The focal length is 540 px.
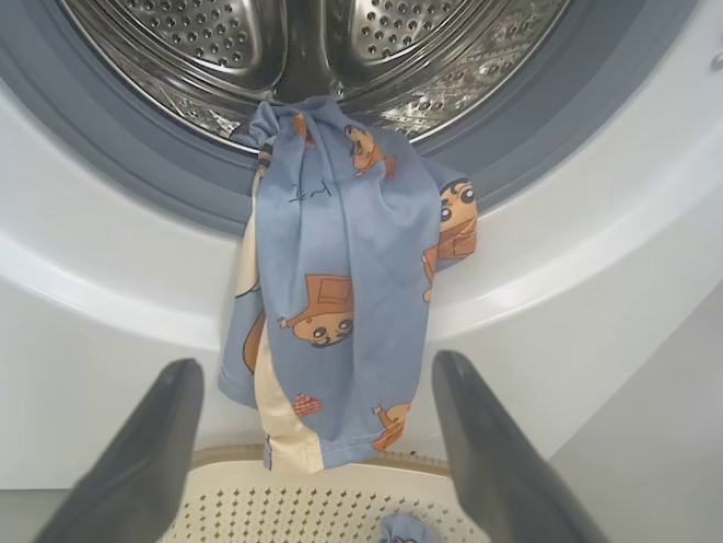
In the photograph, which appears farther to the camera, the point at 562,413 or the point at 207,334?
the point at 562,413

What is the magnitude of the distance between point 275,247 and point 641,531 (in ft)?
1.765

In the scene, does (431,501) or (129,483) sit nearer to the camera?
(129,483)

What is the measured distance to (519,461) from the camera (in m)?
0.076

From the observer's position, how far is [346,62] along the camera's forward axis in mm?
593

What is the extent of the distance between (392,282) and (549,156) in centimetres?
11.0

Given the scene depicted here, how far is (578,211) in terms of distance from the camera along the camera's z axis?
1.087ft

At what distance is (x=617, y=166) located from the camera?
314mm

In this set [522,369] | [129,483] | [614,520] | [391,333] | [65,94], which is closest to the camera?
[129,483]

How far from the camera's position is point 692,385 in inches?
30.61

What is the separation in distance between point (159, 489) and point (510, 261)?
30.2cm

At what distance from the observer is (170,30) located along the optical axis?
557 millimetres

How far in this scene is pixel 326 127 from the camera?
34.2 cm

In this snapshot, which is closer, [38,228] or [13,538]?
[38,228]

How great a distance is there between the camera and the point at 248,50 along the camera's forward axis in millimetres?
569

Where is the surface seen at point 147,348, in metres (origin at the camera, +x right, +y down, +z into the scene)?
(-0.133, 0.048, 0.321)

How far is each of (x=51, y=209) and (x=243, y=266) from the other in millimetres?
102

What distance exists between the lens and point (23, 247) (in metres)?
0.277

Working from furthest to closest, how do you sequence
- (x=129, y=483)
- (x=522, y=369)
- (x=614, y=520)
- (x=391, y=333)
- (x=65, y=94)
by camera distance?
(x=614, y=520) → (x=522, y=369) → (x=391, y=333) → (x=65, y=94) → (x=129, y=483)

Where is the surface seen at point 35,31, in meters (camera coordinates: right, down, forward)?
(-0.134, -0.099, 0.218)

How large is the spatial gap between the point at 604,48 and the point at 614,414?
21.71 inches

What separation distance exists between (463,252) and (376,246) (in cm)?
5.7

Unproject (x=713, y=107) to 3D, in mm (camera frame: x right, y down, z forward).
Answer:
(186, -86, 296)
